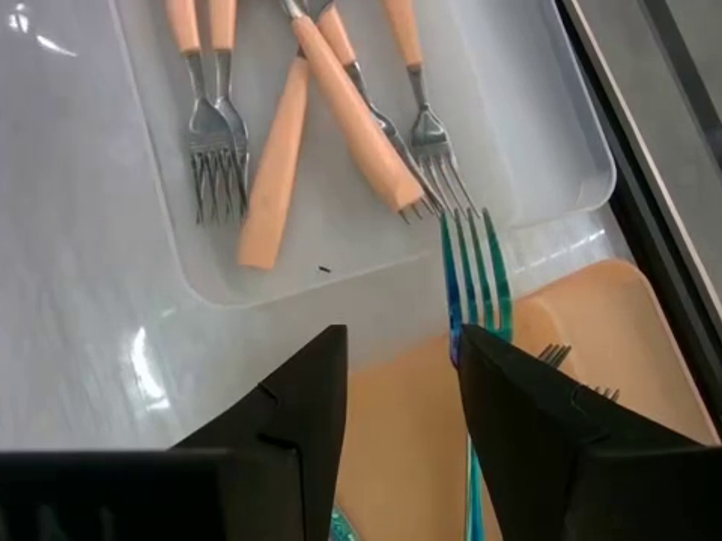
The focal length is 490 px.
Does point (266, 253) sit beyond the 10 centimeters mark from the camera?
Yes
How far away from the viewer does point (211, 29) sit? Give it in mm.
Roughly 252 millimeters
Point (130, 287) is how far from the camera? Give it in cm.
Roughly 23.6 centimeters
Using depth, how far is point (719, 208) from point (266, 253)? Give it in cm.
Roughly 148.3 centimeters
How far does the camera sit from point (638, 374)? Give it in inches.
Roughly 8.9 inches
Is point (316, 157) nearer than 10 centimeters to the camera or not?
No
